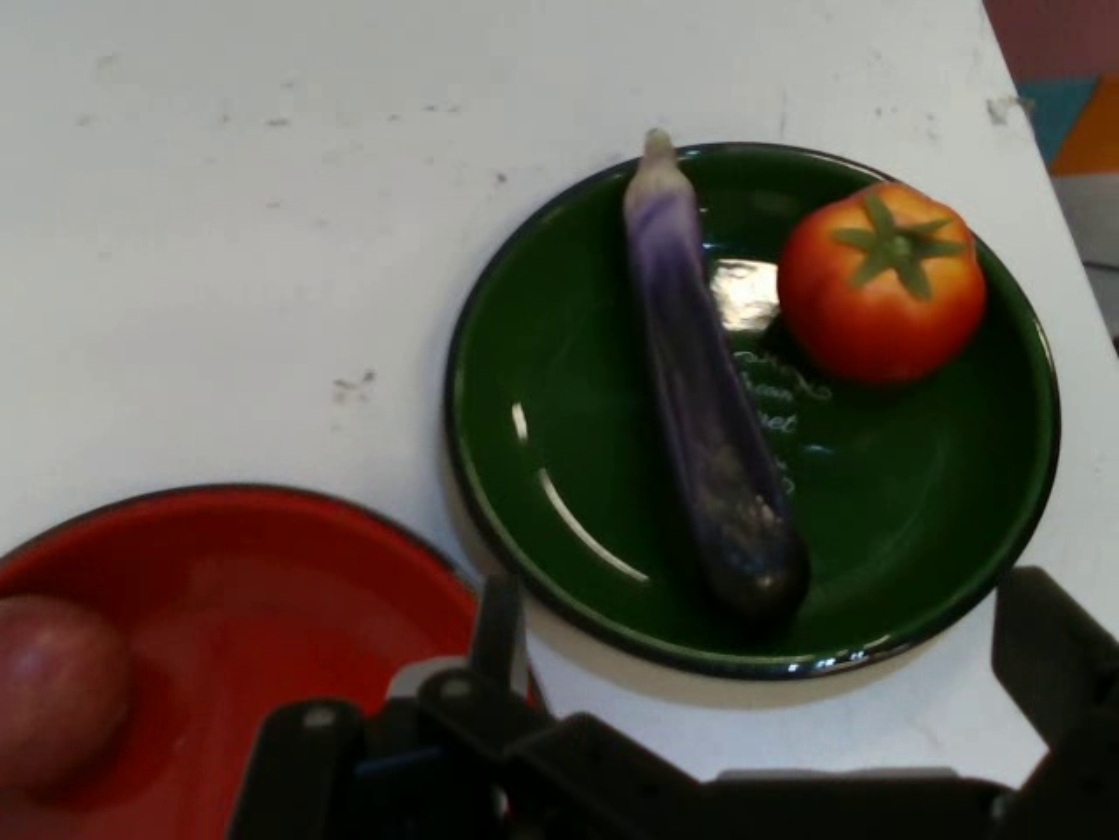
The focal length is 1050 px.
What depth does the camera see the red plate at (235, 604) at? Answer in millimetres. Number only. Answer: 390
